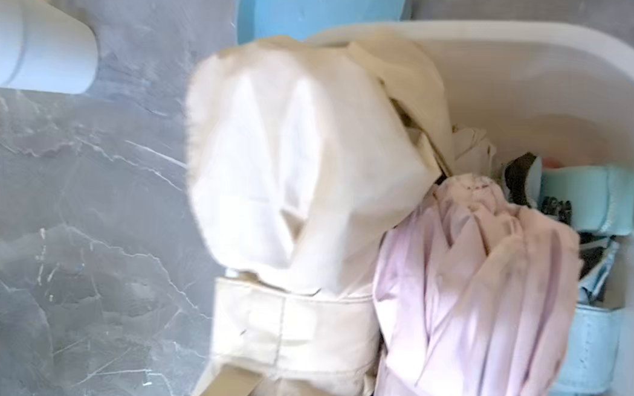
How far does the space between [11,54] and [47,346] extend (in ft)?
0.988

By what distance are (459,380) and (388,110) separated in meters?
0.075

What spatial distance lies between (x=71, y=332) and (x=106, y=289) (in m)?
0.078

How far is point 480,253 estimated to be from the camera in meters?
0.117

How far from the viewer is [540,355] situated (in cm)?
10.6

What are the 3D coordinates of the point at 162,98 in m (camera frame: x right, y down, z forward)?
(-0.142, -0.087, 0.429)

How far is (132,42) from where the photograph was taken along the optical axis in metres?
0.453

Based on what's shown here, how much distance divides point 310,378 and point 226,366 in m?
0.034

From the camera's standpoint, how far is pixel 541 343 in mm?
107

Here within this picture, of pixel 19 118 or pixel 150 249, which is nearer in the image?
pixel 150 249

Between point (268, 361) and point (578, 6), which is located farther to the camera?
point (578, 6)

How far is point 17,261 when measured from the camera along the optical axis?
1.806ft

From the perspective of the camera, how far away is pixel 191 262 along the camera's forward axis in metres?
0.402

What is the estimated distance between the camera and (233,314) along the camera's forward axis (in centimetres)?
15.8

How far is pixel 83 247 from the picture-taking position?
486mm

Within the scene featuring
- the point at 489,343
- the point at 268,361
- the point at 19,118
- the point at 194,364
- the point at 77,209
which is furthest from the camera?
the point at 19,118

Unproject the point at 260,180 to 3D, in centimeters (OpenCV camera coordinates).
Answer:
(-1.5, -0.5, 12.8)

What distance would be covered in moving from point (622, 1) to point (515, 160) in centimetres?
14.4

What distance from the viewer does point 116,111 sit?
0.463m

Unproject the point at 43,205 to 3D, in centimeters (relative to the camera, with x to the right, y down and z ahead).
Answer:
(-30.4, 1.1, 52.5)

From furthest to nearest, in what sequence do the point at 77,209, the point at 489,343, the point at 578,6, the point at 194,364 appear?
the point at 77,209
the point at 194,364
the point at 578,6
the point at 489,343
